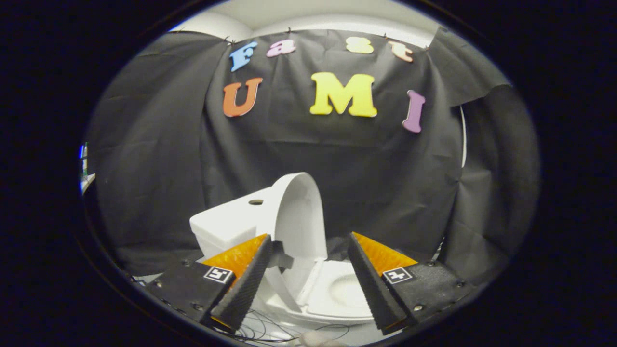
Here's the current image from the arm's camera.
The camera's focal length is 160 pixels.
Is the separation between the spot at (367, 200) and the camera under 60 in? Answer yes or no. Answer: Yes
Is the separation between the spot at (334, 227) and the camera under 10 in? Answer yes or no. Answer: No
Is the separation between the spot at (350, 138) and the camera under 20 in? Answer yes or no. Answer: No
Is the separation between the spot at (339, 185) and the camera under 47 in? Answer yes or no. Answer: Yes
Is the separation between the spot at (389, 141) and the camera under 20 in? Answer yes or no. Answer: No
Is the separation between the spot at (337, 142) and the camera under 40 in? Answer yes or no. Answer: Yes
